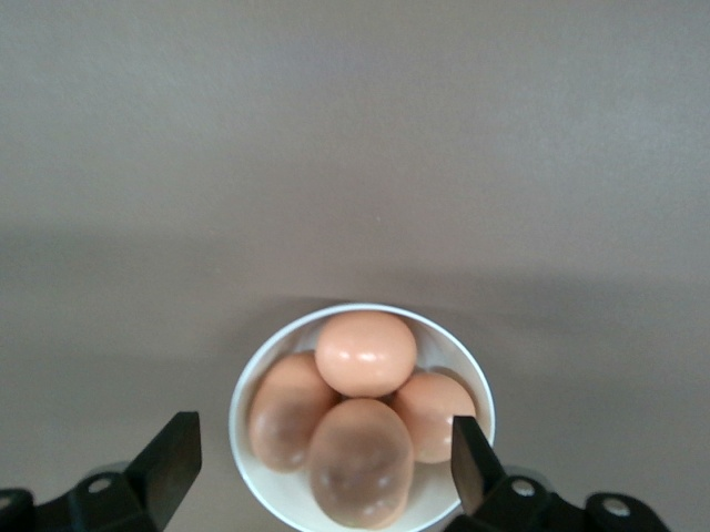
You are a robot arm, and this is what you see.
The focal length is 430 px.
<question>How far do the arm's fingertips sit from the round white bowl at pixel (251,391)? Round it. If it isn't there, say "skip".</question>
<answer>About 2 inches.</answer>
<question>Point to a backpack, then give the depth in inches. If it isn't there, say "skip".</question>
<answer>skip</answer>
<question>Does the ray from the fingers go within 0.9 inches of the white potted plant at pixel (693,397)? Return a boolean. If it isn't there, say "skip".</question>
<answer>skip</answer>
